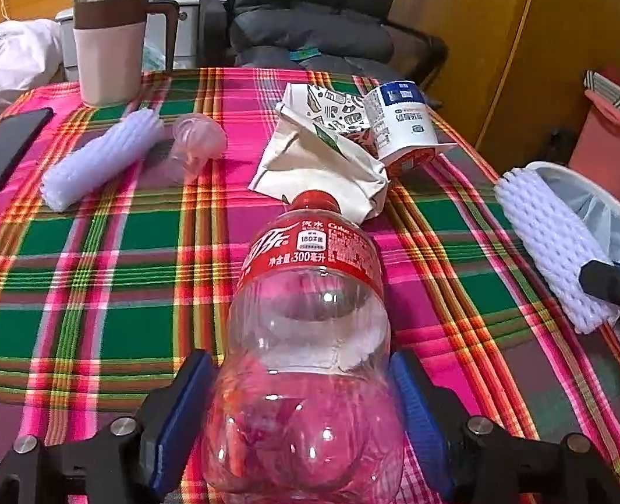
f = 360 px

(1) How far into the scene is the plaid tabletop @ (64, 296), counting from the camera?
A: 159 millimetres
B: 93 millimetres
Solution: A: 159 millimetres
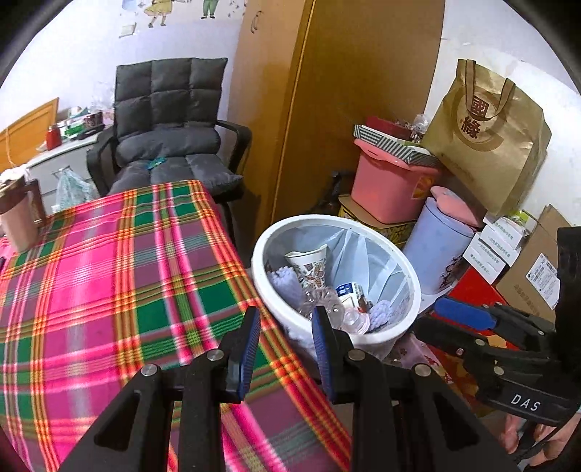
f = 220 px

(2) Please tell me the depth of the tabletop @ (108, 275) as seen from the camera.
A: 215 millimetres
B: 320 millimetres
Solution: A: 215 millimetres
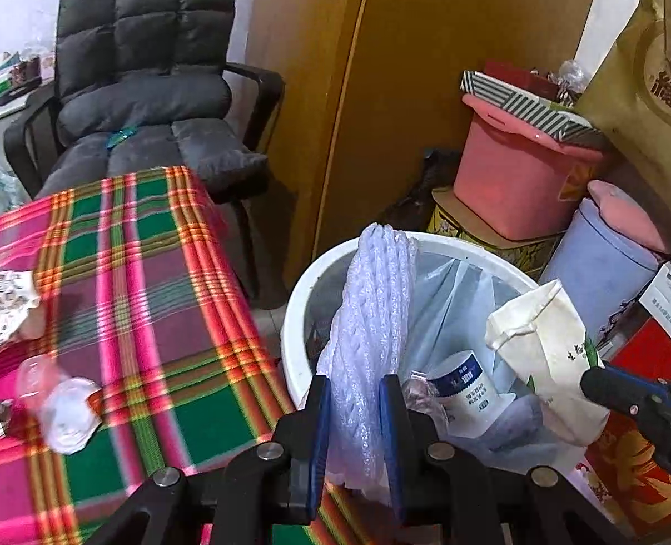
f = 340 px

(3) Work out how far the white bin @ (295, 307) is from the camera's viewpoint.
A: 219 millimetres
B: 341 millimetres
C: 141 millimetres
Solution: A: 219 millimetres
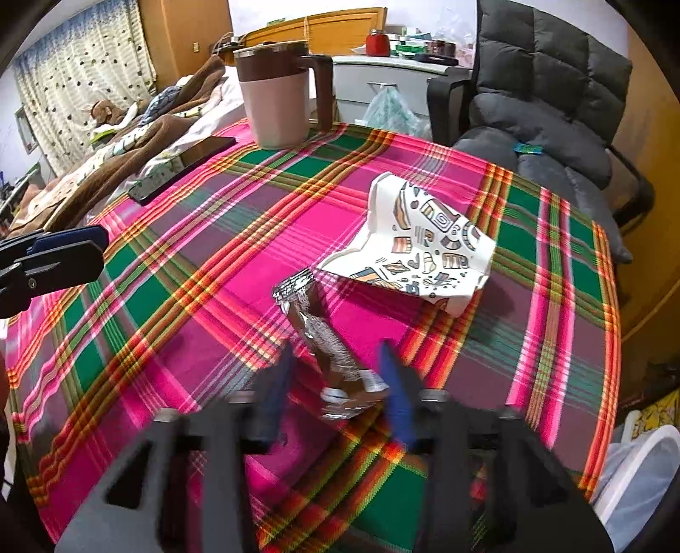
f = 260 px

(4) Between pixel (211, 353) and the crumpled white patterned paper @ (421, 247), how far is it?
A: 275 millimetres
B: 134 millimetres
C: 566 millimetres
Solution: B: 134 millimetres
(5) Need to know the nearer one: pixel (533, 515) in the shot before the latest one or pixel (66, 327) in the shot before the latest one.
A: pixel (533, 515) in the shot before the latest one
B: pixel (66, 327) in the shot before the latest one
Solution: A: pixel (533, 515) in the shot before the latest one
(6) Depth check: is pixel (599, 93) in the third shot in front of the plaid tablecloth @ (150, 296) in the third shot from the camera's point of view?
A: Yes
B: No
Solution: B: No
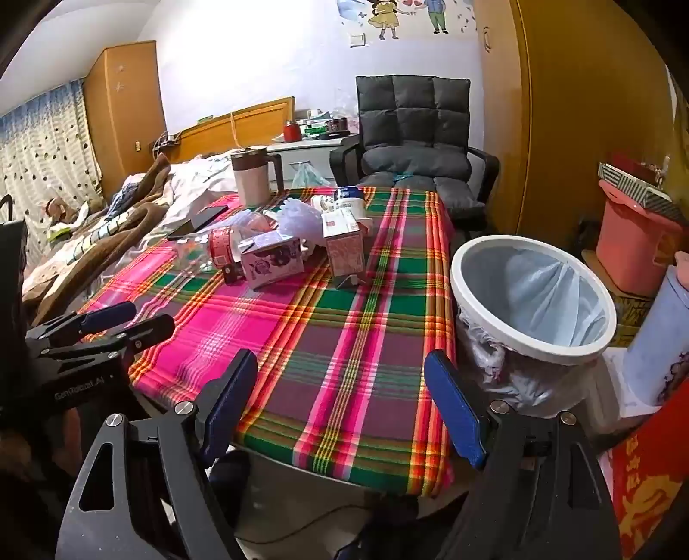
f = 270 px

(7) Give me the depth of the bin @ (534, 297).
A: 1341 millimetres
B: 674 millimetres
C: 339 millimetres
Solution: C: 339 millimetres
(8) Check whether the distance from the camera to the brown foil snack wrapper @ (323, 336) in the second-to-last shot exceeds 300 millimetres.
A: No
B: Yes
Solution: A: No
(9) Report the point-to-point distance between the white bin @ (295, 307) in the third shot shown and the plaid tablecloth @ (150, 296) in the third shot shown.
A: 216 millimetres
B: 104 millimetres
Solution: B: 104 millimetres
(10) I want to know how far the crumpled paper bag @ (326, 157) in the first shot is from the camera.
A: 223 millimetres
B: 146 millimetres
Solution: A: 223 millimetres
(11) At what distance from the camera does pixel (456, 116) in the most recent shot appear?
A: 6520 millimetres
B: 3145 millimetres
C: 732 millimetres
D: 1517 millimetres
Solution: C: 732 millimetres
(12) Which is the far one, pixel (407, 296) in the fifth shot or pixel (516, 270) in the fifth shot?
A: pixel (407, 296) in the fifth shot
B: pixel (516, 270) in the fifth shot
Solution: B: pixel (516, 270) in the fifth shot
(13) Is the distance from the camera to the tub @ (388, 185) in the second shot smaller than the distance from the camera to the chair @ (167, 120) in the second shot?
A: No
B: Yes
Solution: B: Yes
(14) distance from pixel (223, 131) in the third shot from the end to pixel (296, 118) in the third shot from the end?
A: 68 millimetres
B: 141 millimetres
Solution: B: 141 millimetres
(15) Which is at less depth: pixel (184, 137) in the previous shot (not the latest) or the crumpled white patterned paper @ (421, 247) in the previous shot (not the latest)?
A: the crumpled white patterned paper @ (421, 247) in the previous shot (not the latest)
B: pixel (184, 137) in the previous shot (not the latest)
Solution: A: the crumpled white patterned paper @ (421, 247) in the previous shot (not the latest)
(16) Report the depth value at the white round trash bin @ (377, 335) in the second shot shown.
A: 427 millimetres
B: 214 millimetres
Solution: B: 214 millimetres
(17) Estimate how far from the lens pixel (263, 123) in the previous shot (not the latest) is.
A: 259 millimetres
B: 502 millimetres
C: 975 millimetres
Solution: A: 259 millimetres
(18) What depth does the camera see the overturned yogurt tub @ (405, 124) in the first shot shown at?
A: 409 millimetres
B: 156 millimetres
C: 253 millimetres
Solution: C: 253 millimetres
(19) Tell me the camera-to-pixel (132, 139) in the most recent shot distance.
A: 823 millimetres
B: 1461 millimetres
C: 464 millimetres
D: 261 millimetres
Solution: B: 1461 millimetres
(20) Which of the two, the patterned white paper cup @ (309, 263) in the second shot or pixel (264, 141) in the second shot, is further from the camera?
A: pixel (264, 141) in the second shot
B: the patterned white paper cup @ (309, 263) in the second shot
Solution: A: pixel (264, 141) in the second shot
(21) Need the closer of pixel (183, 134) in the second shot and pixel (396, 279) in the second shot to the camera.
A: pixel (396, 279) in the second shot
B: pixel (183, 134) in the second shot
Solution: A: pixel (396, 279) in the second shot
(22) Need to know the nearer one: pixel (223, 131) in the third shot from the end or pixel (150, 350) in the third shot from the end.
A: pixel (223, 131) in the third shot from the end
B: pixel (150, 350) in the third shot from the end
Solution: B: pixel (150, 350) in the third shot from the end
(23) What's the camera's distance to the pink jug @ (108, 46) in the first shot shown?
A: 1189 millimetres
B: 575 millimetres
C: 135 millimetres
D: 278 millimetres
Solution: D: 278 millimetres
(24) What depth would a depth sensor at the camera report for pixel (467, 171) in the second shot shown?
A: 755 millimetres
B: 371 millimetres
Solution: B: 371 millimetres
